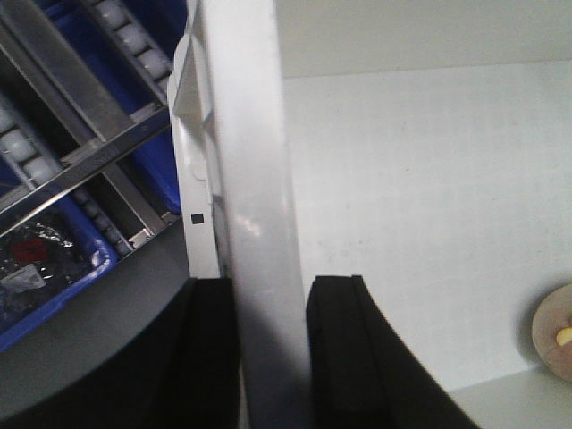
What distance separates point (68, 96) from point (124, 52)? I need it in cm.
10.9 centimetres.
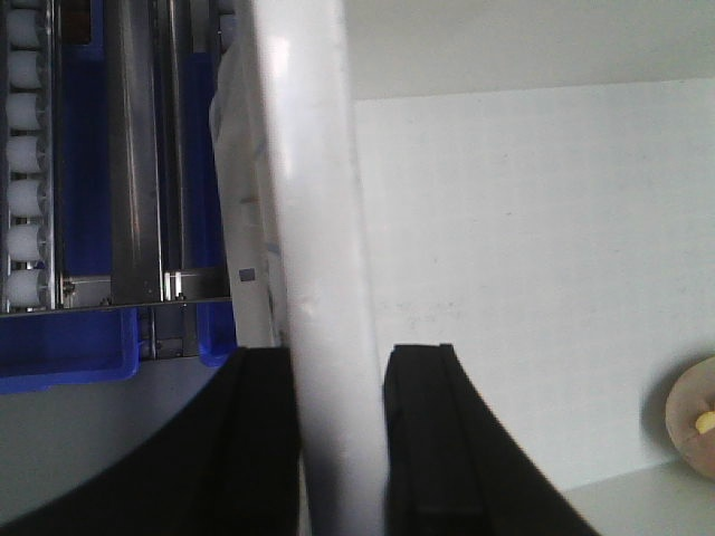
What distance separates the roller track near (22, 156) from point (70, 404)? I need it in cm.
66.3 centimetres.
